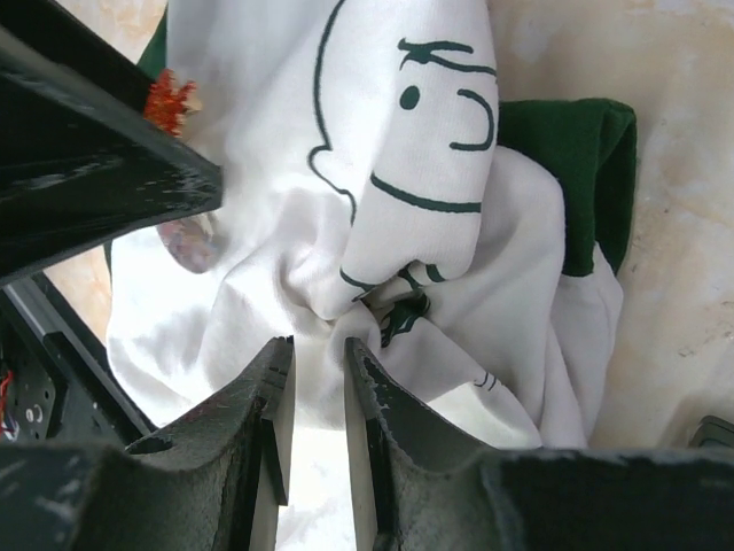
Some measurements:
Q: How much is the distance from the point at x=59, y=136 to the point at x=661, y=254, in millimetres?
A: ~163 mm
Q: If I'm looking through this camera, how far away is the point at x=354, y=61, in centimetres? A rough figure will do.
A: Looks like 13 cm.
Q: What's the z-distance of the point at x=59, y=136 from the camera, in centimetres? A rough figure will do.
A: Close to 11 cm.
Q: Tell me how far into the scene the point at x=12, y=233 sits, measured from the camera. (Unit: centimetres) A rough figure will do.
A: 12 cm, roughly.
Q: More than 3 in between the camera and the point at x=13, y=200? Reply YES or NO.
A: YES
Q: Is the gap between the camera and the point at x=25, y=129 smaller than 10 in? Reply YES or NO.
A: YES
